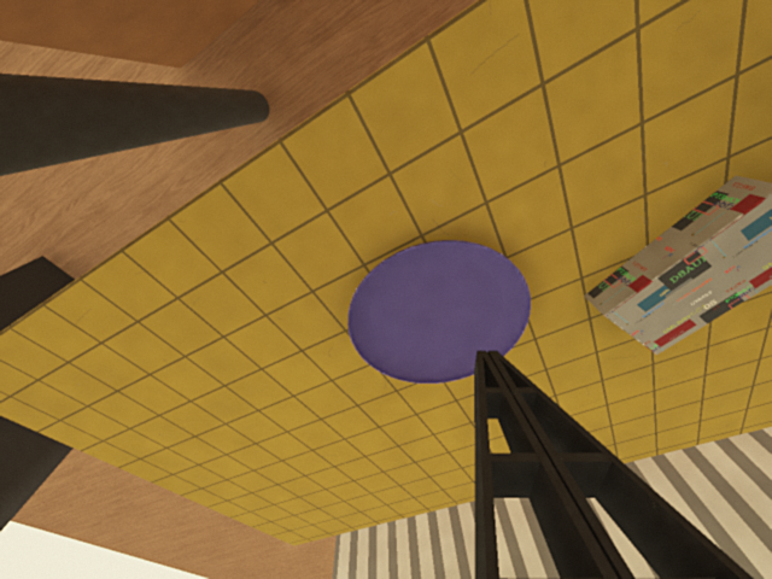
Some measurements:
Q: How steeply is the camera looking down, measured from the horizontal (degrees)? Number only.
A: 57
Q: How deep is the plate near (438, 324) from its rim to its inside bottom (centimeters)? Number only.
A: 1
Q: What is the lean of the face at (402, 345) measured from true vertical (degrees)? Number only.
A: 90
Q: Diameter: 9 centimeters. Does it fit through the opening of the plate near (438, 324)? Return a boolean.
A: true
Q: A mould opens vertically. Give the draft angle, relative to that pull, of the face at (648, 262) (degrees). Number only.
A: 0
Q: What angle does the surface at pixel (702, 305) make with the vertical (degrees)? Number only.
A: 90
